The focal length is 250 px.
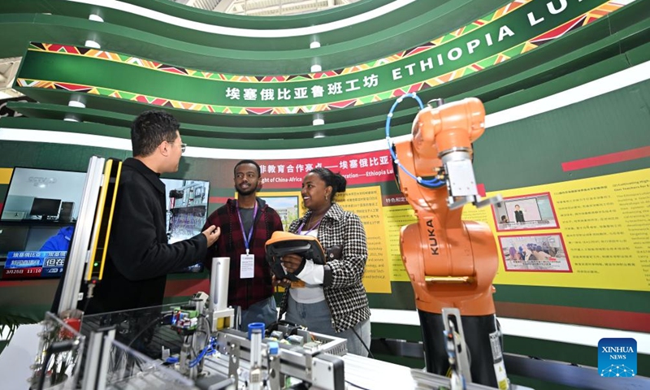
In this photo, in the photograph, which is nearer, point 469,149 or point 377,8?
point 469,149

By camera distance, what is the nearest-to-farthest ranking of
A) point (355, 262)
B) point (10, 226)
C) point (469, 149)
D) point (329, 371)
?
point (329, 371), point (469, 149), point (355, 262), point (10, 226)

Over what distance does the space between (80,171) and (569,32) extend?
4255 mm

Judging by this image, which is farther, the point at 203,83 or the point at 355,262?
the point at 203,83

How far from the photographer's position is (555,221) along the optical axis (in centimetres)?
172

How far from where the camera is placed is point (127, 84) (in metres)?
2.66

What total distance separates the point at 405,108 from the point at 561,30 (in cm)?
131

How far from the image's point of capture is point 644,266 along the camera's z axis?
147 centimetres

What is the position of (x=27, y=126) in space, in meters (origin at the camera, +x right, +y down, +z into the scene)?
(-2.69, -0.62, 2.25)

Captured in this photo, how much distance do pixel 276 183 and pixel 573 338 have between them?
268cm

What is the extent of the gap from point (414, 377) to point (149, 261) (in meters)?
1.24

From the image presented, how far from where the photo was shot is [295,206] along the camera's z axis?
9.04 ft

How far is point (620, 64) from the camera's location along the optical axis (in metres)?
1.60

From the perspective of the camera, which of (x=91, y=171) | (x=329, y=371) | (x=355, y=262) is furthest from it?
(x=355, y=262)

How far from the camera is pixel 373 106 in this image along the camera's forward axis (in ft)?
9.18

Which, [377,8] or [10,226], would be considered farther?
[377,8]

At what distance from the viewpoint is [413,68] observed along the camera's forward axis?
2.62m

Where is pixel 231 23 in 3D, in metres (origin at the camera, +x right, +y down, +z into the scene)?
(-1.30, -2.36, 3.43)

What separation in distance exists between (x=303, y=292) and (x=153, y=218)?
3.33 feet

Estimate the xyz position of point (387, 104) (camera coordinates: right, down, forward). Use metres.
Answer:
(0.69, -1.00, 2.74)

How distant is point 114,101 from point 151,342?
271cm

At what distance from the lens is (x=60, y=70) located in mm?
2521

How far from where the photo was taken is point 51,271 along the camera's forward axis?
82.6 inches
